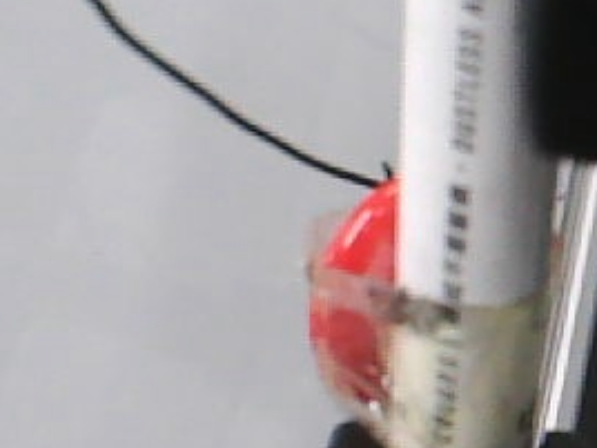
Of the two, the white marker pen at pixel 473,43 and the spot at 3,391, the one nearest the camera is the white marker pen at pixel 473,43.
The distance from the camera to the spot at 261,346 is 0.30 metres.
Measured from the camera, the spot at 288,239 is 0.30 metres away.
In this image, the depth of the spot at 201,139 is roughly 0.29 metres.
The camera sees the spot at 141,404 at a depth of 0.28 metres.
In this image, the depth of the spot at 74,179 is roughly 0.28 metres.
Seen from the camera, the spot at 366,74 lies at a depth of 0.32 metres.
